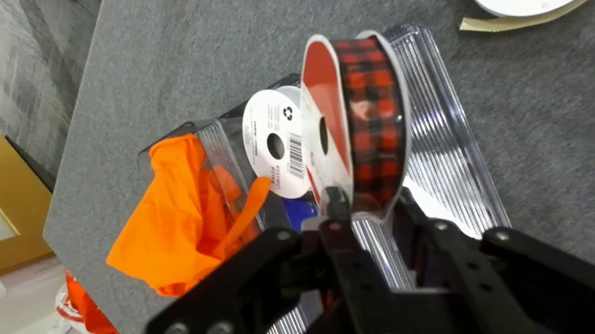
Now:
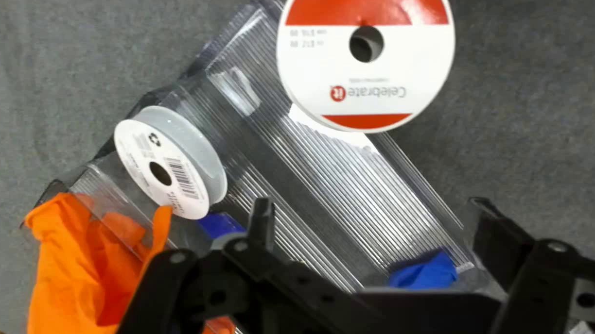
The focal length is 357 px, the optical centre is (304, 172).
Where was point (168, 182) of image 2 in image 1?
[279, 155]
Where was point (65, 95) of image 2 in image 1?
[203, 61]
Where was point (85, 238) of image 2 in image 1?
[198, 179]
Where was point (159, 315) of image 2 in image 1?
on the gripper
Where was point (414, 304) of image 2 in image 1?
on the gripper
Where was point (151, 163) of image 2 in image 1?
[272, 135]
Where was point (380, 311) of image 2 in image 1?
on the gripper
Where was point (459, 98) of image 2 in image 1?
[578, 167]
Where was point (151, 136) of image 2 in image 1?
[286, 109]
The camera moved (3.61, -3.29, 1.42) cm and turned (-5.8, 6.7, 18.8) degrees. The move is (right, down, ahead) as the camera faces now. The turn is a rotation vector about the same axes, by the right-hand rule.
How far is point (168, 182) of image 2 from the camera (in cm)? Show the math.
Same point in image 1: (279, 155)
Lens distortion: small
Without the rotation = (279, 155) rotated by (5.8, -6.7, -18.8) degrees = (227, 135)
Shift in x = 227 - 168 = 59 px
Pixels from centre = 227 - 304 = -77 px
Depth = (focal length * move right - pixels from centre * move ahead) / shift = (357 * 3.61 - (-77) * 1.42) / 59 = (1288.77 - (-109.34)) / 59 = 1398.11 / 59 = 23.7 cm
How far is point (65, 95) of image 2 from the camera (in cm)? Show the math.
Same point in image 1: (203, 61)
Lens distortion: small
Without the rotation = (203, 61) rotated by (5.8, -6.7, -18.8) degrees = (113, 64)
Shift in x = 113 - 65 = 48 px
Pixels from centre = 113 - 304 = -191 px
Depth = (focal length * move right - pixels from centre * move ahead) / shift = (357 * 3.61 - (-191) * 1.42) / 48 = (1288.77 - (-271.22)) / 48 = 1559.99 / 48 = 32.5 cm
